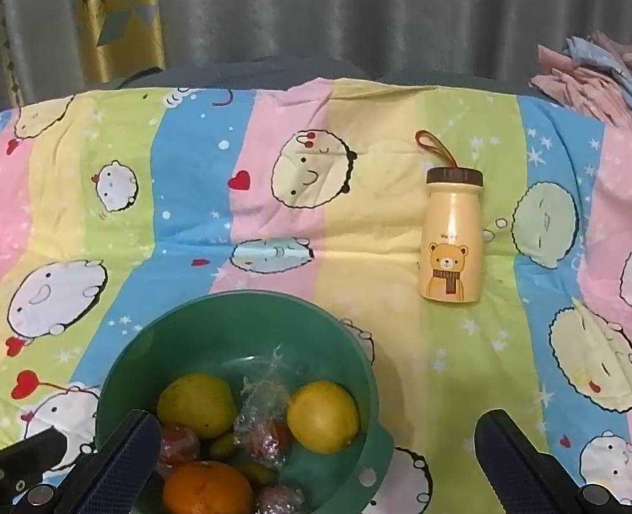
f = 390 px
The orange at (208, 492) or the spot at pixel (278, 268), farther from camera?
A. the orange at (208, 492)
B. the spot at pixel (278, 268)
B
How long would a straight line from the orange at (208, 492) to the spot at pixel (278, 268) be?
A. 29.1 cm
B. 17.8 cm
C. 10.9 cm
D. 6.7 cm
A
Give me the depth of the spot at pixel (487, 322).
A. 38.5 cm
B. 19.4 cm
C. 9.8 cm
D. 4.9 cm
A
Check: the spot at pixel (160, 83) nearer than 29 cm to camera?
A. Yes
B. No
B
